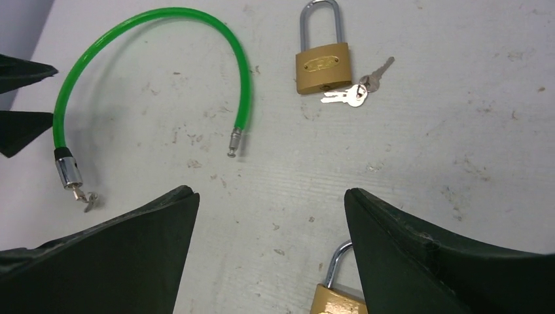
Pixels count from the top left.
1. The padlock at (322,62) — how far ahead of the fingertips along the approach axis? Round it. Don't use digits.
Eighteen centimetres
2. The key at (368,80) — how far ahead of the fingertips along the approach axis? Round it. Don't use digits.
Sixteen centimetres
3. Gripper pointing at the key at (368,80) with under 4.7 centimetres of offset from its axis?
No
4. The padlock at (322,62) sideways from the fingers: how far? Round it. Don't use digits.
Right by five centimetres
